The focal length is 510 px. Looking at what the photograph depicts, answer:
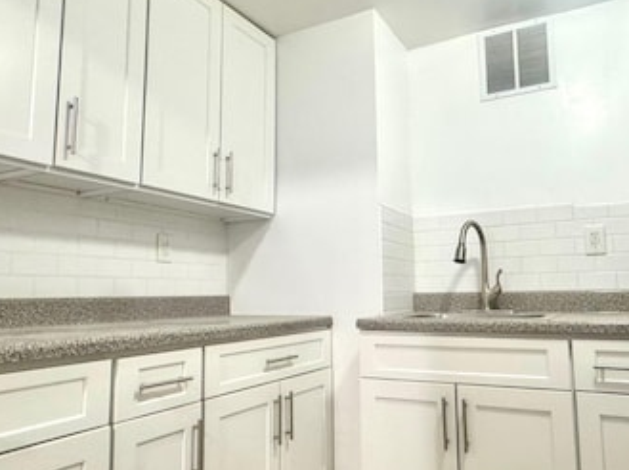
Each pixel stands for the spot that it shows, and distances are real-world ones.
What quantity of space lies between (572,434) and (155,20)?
2.02 m

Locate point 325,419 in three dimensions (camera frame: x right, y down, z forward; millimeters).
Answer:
(57, 774, 2098)

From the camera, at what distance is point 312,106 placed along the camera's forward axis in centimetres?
243

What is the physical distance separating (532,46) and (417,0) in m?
0.58

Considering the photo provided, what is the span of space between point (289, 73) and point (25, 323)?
1576 mm

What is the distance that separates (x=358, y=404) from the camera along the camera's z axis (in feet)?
6.99

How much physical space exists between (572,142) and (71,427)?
2.13 m

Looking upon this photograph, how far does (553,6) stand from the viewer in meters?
2.18

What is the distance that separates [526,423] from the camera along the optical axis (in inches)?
61.4

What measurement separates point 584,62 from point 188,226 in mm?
1919

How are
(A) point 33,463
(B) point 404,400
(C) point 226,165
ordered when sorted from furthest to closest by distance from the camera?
(C) point 226,165, (B) point 404,400, (A) point 33,463

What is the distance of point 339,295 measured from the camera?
2228 millimetres

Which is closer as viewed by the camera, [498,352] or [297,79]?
[498,352]

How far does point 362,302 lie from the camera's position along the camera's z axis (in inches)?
85.2

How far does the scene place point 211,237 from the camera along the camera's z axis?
2.49 metres

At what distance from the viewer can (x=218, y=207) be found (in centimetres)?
222

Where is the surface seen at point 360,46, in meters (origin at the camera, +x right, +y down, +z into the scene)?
(0.22, -0.85, 2.31)

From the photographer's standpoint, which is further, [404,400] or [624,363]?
[404,400]

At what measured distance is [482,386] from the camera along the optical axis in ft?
5.38

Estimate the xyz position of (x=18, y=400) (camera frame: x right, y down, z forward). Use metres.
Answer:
(-0.61, 0.35, 1.11)

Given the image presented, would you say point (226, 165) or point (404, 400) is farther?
point (226, 165)

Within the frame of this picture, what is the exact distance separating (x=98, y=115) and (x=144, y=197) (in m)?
0.38

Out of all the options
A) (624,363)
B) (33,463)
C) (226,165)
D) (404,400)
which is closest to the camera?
(33,463)
